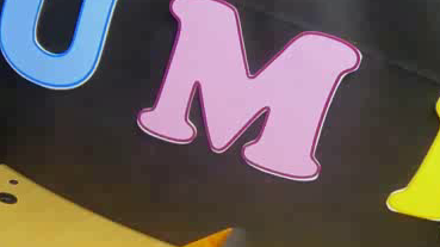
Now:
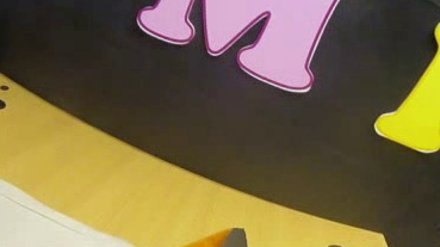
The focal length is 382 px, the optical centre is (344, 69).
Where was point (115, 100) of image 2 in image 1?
[125, 195]
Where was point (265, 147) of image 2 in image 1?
[281, 232]
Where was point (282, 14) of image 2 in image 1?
[281, 108]
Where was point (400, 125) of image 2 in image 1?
[412, 199]
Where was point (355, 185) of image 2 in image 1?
out of view
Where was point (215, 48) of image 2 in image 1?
[218, 145]
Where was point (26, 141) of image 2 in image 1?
[43, 235]
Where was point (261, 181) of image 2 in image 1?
out of view
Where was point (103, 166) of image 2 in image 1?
out of view
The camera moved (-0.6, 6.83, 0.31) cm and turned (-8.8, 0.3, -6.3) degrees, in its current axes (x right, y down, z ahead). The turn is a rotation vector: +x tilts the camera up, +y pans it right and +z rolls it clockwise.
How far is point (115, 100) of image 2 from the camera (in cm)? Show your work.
In image 1: (125, 195)
Lens distortion: too large to triangulate
Depth by eye ≈ 70.8 cm
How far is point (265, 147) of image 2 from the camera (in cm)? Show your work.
In image 1: (281, 232)
Lens distortion: too large to triangulate
Depth by eye ≈ 77.0 cm
